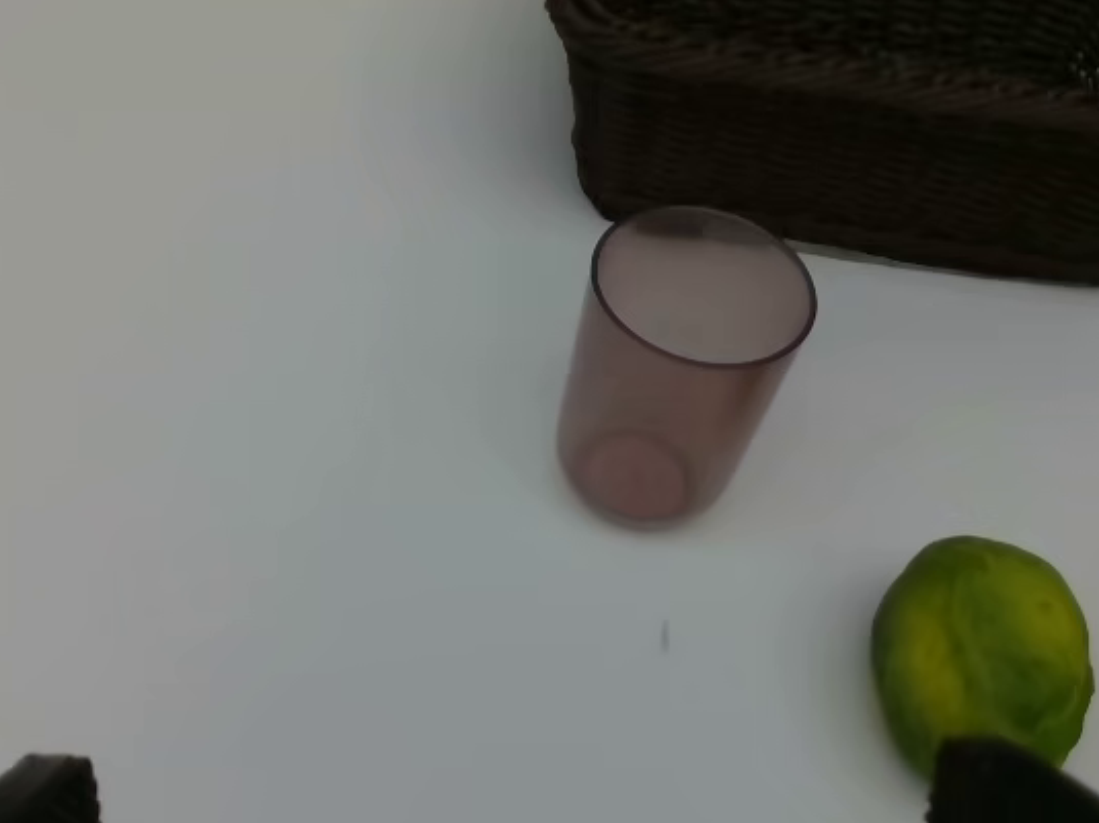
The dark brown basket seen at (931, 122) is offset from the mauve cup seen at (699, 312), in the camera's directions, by 9.3 cm right, 7.6 cm up and 5.3 cm forward.
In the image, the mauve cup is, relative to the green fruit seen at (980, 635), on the left.
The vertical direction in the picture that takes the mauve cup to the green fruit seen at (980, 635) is down.
